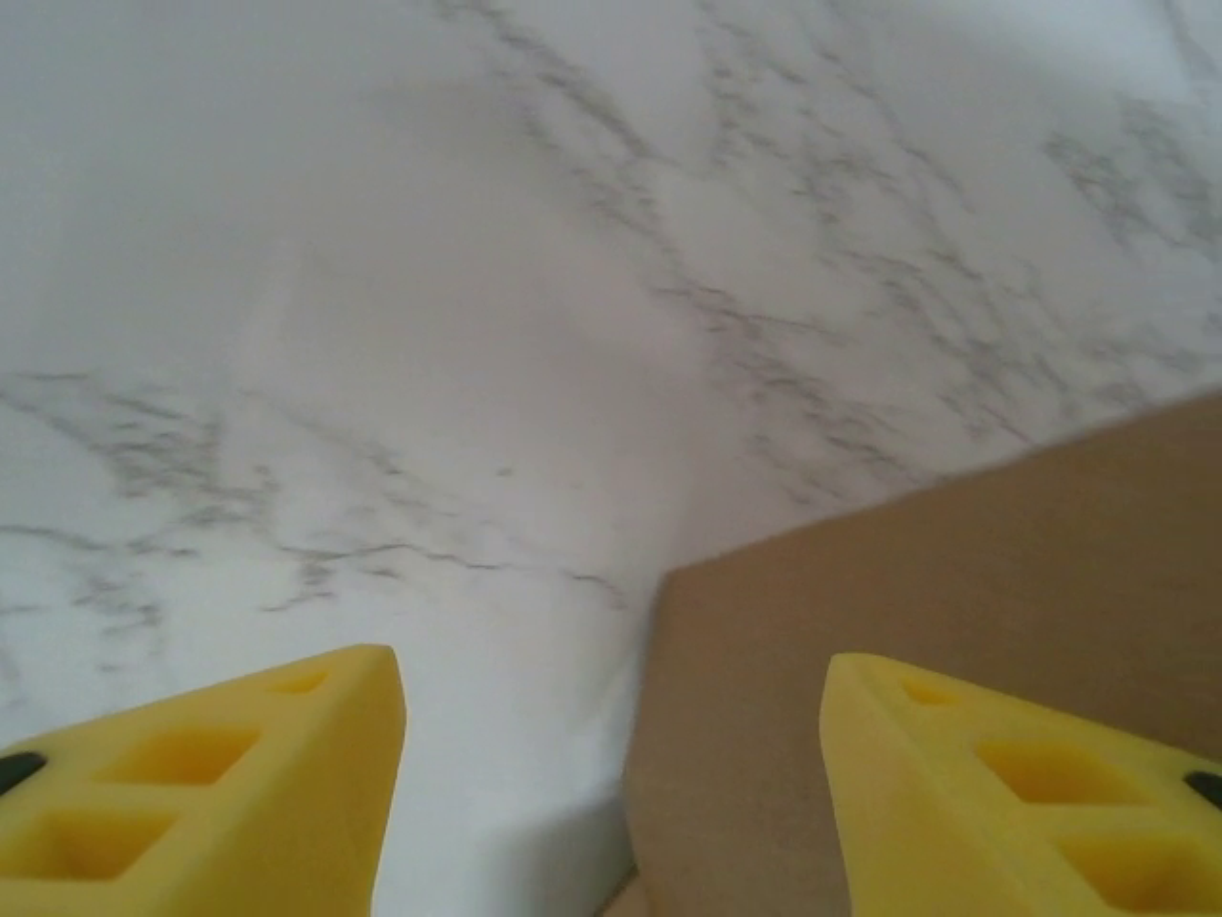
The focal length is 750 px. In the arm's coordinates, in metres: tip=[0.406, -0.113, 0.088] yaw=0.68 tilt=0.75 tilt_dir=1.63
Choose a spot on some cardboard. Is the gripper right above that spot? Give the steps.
Cardboard: at (1054, 577)
Where the gripper would land: (449, 610)
Error right in the picture ≈ 0.050 m
Error up in the picture ≈ 0.015 m
Picture right, in the arm's axes = (cos(yaw), sin(yaw)) = (cos(0.68), sin(0.68)) = (0.778, 0.629)
Picture up, in the arm's axes = (-sin(yaw), cos(yaw)) = (-0.629, 0.778)
Move = error right · picture right + error up · picture up = 0.050 · (0.778, 0.629) + 0.015 · (-0.629, 0.778) = (0.029, 0.043) m
Target = tip + move = (0.406, -0.113) + (0.029, 0.043) = (0.435, -0.070) m
Length of the move = √(0.029² + 0.043²) = 0.052 m
Lined up (within 0.02 m)? 0.052 ≥ 0.02, so no
